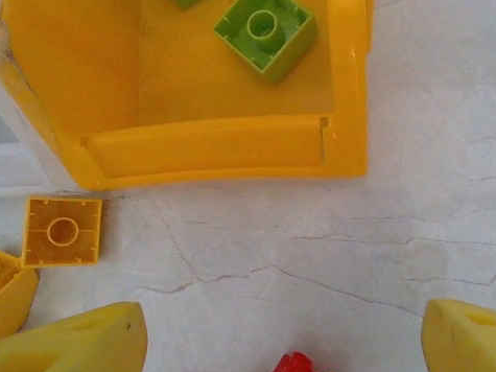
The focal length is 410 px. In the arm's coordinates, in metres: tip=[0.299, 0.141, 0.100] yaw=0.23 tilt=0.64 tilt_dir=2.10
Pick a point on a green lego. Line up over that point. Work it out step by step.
Green lego: pixel (265, 25)
Where the gripper would land: (325, 277)
Error right in the image ≈ -0.020 m
Error up in the image ≈ 0.107 m
Image right, in the arm's axes = (cos(yaw), sin(yaw)) = (cos(0.23), sin(0.23)) = (0.974, 0.228)
Image up, in the arm's axes = (-sin(yaw), cos(yaw)) = (-0.228, 0.974)
Move = error right · image right + error up · image up = -0.020 · (0.974, 0.228) + 0.107 · (-0.228, 0.974) = (-0.044, 0.100) m
Target = tip + move = (0.299, 0.141) + (-0.044, 0.100) = (0.255, 0.241) m
Distance to move = √((-0.044)² + 0.100²) = 0.109 m
Lined up before moving (within 0.02 m)? 0.109 ≥ 0.02, so no
